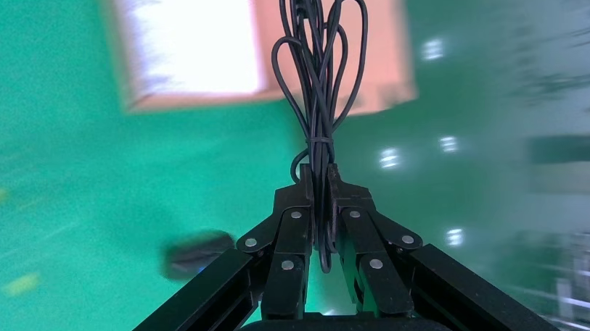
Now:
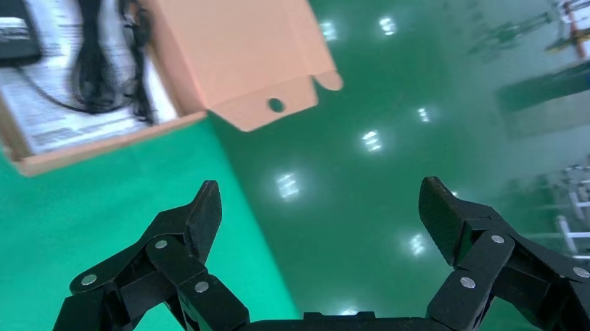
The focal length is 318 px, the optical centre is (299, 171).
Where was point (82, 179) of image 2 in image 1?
[171, 125]
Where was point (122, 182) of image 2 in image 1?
[202, 137]
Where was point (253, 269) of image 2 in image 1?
hidden
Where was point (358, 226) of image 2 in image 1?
hidden
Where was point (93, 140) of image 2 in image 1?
[189, 92]
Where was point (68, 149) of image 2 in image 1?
[169, 95]
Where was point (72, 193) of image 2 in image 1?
[161, 134]
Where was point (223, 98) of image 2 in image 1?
hidden
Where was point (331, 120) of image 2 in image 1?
[383, 128]
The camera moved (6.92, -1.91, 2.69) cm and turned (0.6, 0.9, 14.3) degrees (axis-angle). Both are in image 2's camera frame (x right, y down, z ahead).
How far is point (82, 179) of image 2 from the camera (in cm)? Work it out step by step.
Match in image 1: (171, 125)
Lens distortion: small
Corrected for the turn = (171, 125) rotated by (-0.6, -0.9, -14.3) degrees = (158, 162)
Disparity in x = 158 - 82 = 76 px
Pixels from centre = 158 - 299 = -141 px
Depth = (focal length · move right - pixels from centre · move ahead) / disparity = (318 · 6.92 - (-141) · 2.69) / 76 = (2200.56 - (-379.29)) / 76 = 2579.85 / 76 = 33.9 cm
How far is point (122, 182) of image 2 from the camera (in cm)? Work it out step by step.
Match in image 1: (202, 137)
Lens distortion: small
Corrected for the turn = (202, 137) rotated by (-0.6, -0.9, -14.3) degrees = (192, 166)
Disparity in x = 192 - 122 = 70 px
Pixels from centre = 192 - 299 = -107 px
Depth = (focal length · move right - pixels from centre · move ahead) / disparity = (318 · 6.92 - (-107) · 2.69) / 70 = (2200.56 - (-287.83)) / 70 = 2488.39 / 70 = 35.5 cm
